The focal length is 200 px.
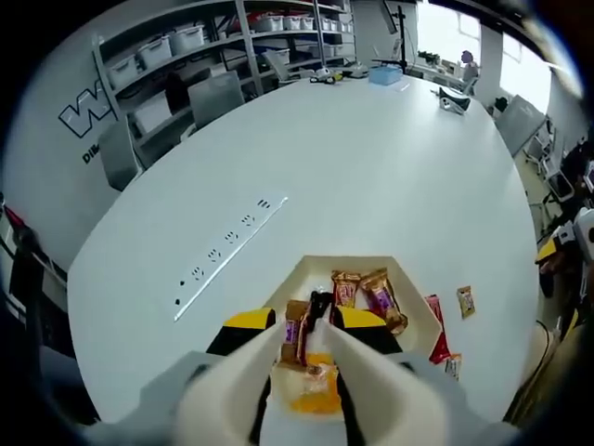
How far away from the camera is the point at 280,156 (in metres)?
0.437

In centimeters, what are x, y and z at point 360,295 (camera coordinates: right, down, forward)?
(7.3, 9.0, 22.2)

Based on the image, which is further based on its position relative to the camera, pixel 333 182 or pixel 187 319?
pixel 333 182

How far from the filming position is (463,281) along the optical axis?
20.7 cm

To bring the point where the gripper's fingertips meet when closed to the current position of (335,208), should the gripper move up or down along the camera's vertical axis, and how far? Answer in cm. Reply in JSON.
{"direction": "up", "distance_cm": 7.4}

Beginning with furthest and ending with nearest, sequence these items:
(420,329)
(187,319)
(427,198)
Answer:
(427,198) > (187,319) > (420,329)

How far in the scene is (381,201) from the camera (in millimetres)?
317

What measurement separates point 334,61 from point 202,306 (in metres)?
3.823

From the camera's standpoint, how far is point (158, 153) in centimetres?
131.1

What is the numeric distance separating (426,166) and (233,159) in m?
0.467

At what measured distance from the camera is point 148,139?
3.870ft

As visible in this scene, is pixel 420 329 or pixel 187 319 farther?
pixel 187 319

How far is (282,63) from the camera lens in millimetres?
1558

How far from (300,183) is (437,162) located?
0.334 m

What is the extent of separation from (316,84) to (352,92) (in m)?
0.276

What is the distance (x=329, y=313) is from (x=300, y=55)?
3494 millimetres

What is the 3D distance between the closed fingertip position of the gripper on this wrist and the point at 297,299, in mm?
116

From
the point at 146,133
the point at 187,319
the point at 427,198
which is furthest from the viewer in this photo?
the point at 146,133

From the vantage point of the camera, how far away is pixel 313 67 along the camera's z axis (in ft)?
7.837

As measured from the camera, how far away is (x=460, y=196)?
29.9 centimetres

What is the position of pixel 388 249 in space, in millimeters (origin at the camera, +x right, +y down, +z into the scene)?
(125, 38, 262)

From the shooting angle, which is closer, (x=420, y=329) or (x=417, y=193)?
(x=420, y=329)

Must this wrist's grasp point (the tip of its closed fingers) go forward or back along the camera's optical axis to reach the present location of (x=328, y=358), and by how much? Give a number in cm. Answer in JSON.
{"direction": "forward", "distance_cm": 5.1}

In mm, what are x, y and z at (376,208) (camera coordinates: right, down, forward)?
(124, -24, 309)

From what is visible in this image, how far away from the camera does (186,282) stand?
26.7 centimetres

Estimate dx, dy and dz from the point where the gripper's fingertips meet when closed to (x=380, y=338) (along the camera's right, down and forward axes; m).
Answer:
(0.036, -0.001, -0.056)

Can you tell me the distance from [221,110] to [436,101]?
4.956 ft
